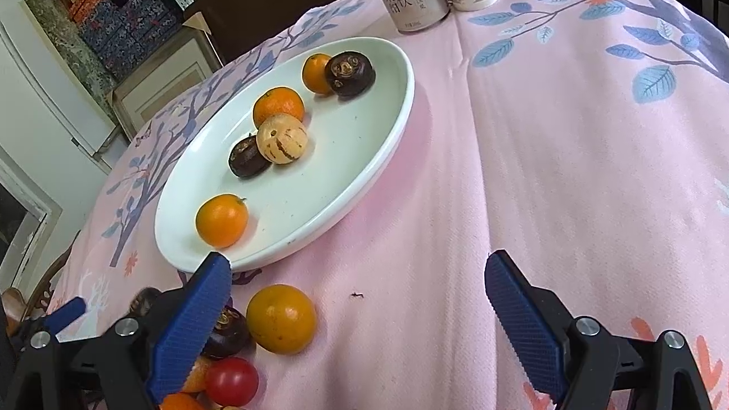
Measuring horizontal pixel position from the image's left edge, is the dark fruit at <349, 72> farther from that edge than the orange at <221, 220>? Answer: yes
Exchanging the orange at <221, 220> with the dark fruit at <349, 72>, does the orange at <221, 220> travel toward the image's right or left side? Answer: right
